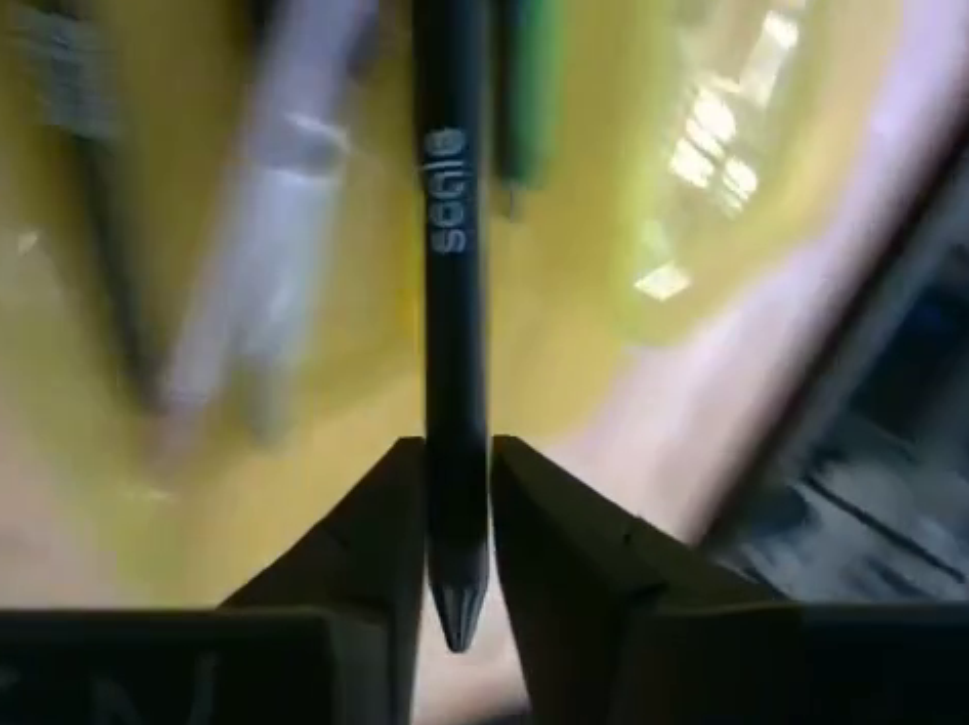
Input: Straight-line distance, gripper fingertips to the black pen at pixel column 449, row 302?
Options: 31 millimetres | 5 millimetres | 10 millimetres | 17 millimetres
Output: 31 millimetres
